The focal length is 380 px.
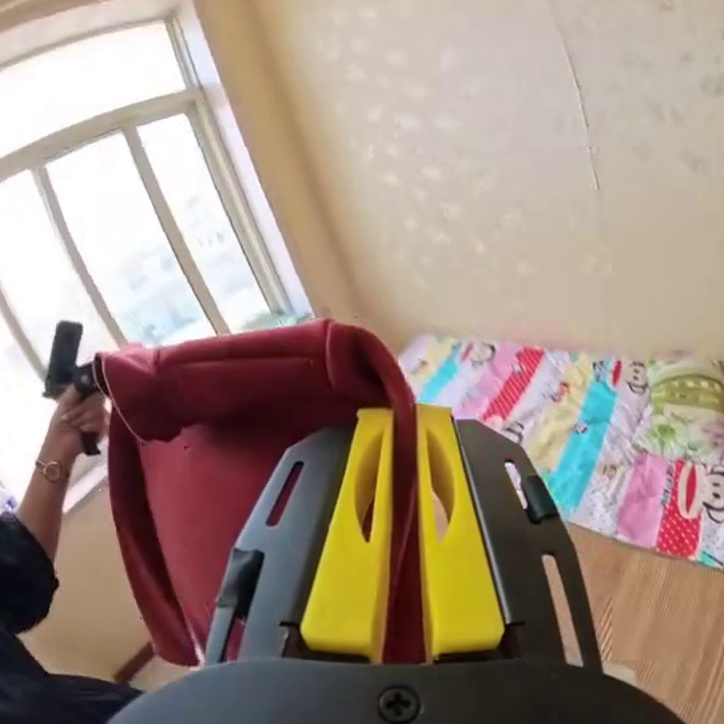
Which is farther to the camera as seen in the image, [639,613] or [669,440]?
[669,440]

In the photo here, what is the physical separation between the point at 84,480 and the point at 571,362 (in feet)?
7.414

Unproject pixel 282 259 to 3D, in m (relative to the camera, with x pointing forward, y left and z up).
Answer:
(2.123, 0.460, 0.592)

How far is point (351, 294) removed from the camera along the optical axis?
236.1cm

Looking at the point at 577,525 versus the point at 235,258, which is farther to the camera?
the point at 235,258

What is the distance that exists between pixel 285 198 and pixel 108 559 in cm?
209.3

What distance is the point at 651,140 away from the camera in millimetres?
924

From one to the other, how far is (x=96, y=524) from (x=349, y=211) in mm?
2065

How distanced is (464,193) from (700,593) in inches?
66.77

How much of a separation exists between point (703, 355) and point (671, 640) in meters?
1.112

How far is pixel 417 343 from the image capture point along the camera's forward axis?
2.130 meters

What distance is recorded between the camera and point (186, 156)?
1.861 m

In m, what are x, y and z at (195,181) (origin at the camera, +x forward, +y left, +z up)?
(1.921, 0.945, 1.040)

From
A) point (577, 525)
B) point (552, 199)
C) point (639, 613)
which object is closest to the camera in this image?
point (639, 613)

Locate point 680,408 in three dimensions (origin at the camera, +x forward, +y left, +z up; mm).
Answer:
(988, -1086, -122)

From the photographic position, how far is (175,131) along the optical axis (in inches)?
70.51

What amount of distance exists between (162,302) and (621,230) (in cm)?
211.7

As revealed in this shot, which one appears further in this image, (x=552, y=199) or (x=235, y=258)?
(x=235, y=258)

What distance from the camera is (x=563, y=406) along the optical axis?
4.263 feet

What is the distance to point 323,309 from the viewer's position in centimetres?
222.8

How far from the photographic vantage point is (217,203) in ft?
6.620

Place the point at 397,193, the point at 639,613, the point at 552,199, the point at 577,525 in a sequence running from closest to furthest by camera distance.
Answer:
the point at 639,613
the point at 577,525
the point at 552,199
the point at 397,193

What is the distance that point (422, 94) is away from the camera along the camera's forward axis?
1.434m
